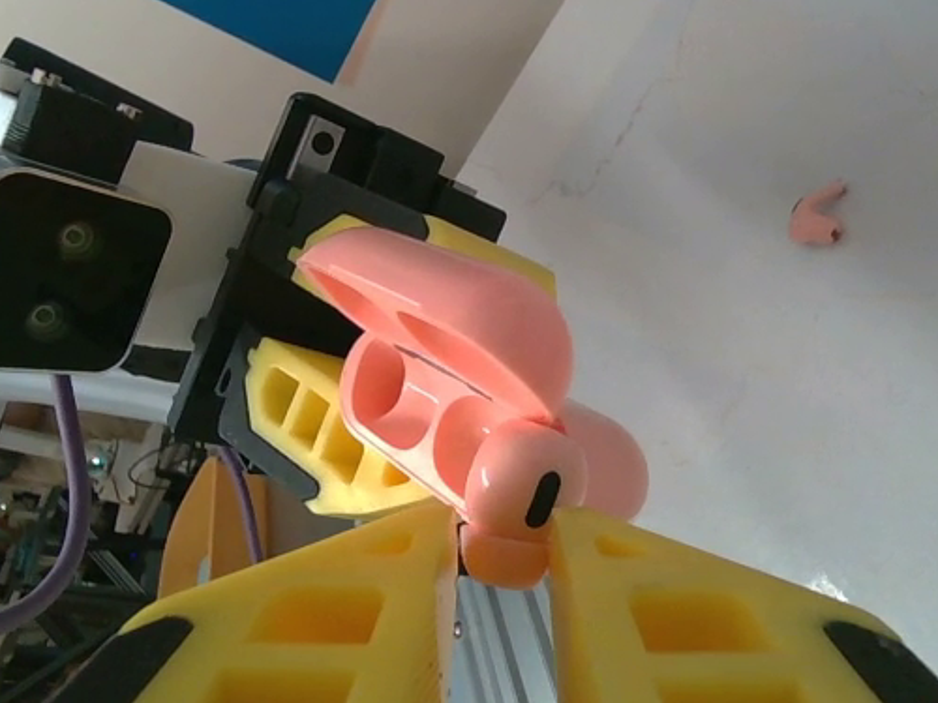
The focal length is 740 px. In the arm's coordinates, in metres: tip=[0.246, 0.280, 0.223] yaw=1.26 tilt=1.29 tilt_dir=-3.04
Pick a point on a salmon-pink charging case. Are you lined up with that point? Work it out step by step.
Salmon-pink charging case: pixel (456, 370)
Going straight down, the gripper lands at: (503, 539)
Offset right in the image ≈ -0.007 m
Offset up in the image ≈ 0.026 m
Image right, in the arm's axes = (cos(yaw), sin(yaw)) = (cos(1.26), sin(1.26)) = (0.306, 0.952)
Image up, in the arm's axes = (-sin(yaw), cos(yaw)) = (-0.952, 0.306)
Move = offset right × image right + offset up × image up = -0.007 × (0.306, 0.952) + 0.026 × (-0.952, 0.306) = (-0.027, 0.001) m
New position = tip + move = (0.246, 0.280) + (-0.027, 0.001) = (0.219, 0.281) m
Distance to move = √((-0.027)² + 0.001²) = 0.027 m
Lined up (within 0.02 m)? 0.027 ≥ 0.02, so no
